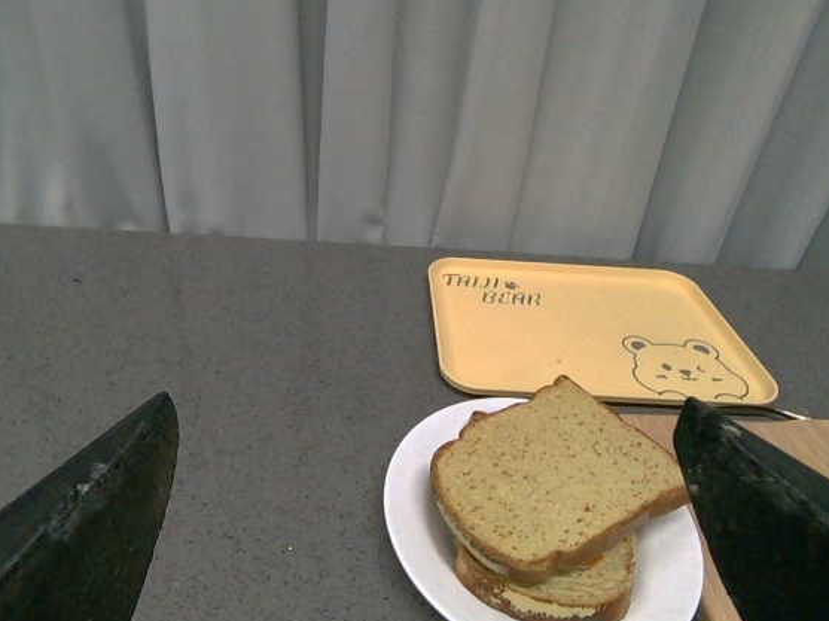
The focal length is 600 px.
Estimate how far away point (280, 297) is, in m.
0.639
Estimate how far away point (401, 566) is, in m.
0.378
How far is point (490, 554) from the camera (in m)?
0.329
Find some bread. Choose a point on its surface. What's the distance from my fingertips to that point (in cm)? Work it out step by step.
Where the fingertips would meet: pixel (427, 414), depth: about 10.2 cm
Bread: pixel (543, 483), depth: about 36.1 cm
Ahead = object depth - fingertip depth = 36.1 - 10.2 = 25.9 cm
Right of the fingertips: about 9.8 cm
Down from the fingertips: about 8.9 cm
Distance = sqrt(ahead^2 + right^2 + down^2) = sqrt(25.9^2 + 9.8^2 + 8.9^2) = 29.1 cm
